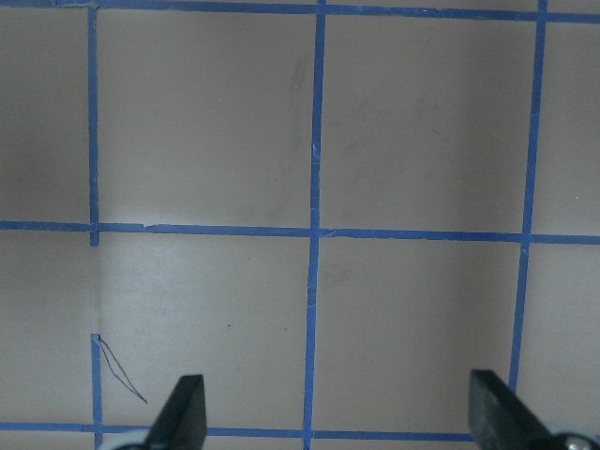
Tell me how far it is between the surface at x=179, y=417 and the surface at x=51, y=280.
[A] 45 cm
[B] 21 cm
[C] 10 cm
[A] 45 cm
What's the distance to the surface at x=179, y=417 from the camera position?
[A] 12 cm
[B] 8 cm
[C] 27 cm
[D] 18 cm
[A] 12 cm
Estimate the real-world distance between the surface at x=95, y=59 and the surface at x=134, y=352.
[A] 16 cm
[B] 148 cm
[C] 33 cm
[D] 70 cm
[C] 33 cm
How far away does the surface at x=59, y=246 sit from the point where this was shot?
[A] 83 cm
[B] 49 cm
[C] 29 cm
[B] 49 cm
Need depth of the surface at x=95, y=59 from the camera.
[A] 29 cm
[B] 47 cm
[C] 12 cm
[D] 18 cm
[B] 47 cm
How far back from the lens is the surface at x=32, y=309?
[A] 25 cm
[B] 97 cm
[C] 50 cm
[D] 189 cm
[C] 50 cm
Based on this photo, what's the distance between the surface at x=32, y=309 and the surface at x=182, y=247?
[A] 6 cm
[B] 3 cm
[C] 11 cm
[D] 19 cm
[D] 19 cm
Can you tell how far the surface at x=134, y=352 is from the camera?
[A] 50 cm
[B] 92 cm
[C] 166 cm
[A] 50 cm
